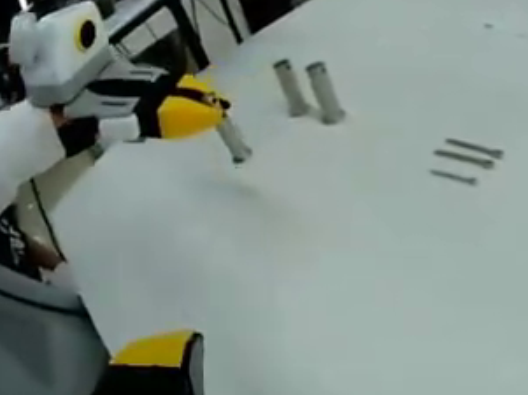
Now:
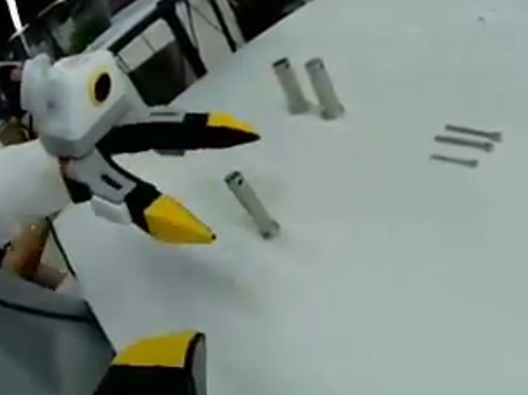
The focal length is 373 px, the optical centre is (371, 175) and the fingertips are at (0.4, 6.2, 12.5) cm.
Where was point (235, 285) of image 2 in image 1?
[231, 284]
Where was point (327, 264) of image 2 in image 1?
[322, 273]
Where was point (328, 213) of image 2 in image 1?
[326, 221]
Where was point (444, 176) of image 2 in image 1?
[444, 190]
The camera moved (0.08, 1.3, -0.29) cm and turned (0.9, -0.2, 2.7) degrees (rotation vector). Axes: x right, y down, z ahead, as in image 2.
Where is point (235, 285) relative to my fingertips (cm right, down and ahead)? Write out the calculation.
In image 1: (231, 284)
Lens distortion: too large to triangulate
Depth ≈ 26.2 cm
Right of the camera ≈ -10.4 cm
Down from the camera ≈ 8.4 cm
Offset = (right, down, depth) - fingertips = (-10.4, 8.4, 26.2) - (0.4, 6.2, 12.5) = (-10.8, 2.2, 13.7) cm
Is that point where the fingertips would close? no
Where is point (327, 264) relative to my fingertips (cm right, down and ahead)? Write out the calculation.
In image 1: (322, 273)
Lens distortion: too large to triangulate
Depth ≈ 25.6 cm
Right of the camera ≈ -3.1 cm
Down from the camera ≈ 6.3 cm
Offset = (right, down, depth) - fingertips = (-3.1, 6.3, 25.6) - (0.4, 6.2, 12.5) = (-3.5, 0.1, 13.1) cm
Is that point where the fingertips would close? no
